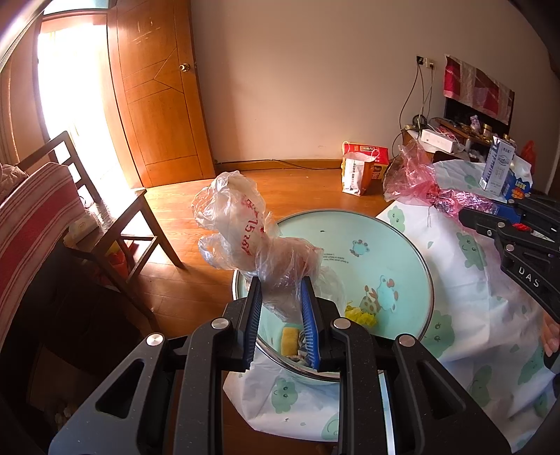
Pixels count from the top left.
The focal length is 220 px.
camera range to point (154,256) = 1114 millimeters
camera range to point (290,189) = 1519 millimeters
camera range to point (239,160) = 1756 millimeters
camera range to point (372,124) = 1458 millimeters
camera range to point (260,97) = 1397 millimeters
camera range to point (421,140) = 1194 millimeters
